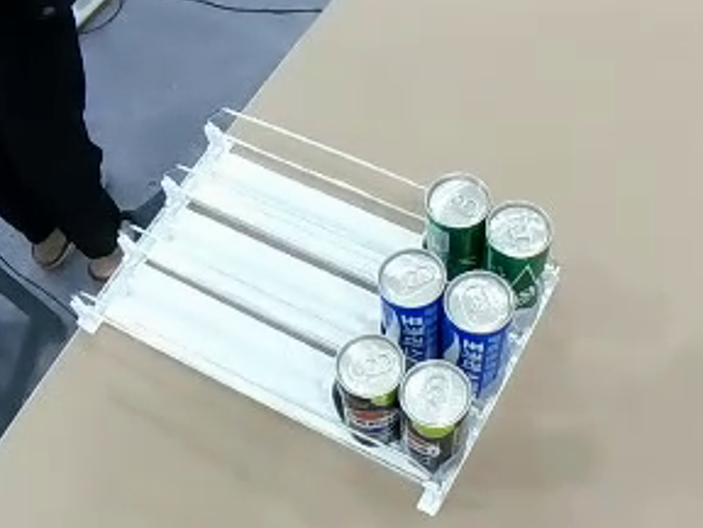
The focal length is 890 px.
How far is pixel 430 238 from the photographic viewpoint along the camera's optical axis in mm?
700

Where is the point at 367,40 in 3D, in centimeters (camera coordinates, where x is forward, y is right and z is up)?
(96.2, 1.8, 25.0)

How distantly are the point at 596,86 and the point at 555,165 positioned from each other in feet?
0.393

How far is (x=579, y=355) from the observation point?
757 mm

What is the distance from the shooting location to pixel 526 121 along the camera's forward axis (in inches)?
35.07

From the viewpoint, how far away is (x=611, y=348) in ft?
2.488

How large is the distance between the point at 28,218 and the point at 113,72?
0.672 metres

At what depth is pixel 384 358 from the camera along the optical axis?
63.7 centimetres

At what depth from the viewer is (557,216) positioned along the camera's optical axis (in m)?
0.830

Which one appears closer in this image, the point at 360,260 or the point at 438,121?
the point at 360,260

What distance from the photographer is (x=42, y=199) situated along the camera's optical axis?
5.211ft

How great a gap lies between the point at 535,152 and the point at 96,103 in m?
1.595

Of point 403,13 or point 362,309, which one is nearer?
point 362,309

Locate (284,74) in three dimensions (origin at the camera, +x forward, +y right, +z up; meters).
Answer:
(0.945, -0.073, 0.208)

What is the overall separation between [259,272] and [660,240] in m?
0.384

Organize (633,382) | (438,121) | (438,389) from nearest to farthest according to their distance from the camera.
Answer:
1. (438,389)
2. (633,382)
3. (438,121)

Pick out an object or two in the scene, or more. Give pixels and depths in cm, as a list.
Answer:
- counter (609,50): 93.5 cm
- dispenser (247,277): 81.7 cm

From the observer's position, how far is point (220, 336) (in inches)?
31.08
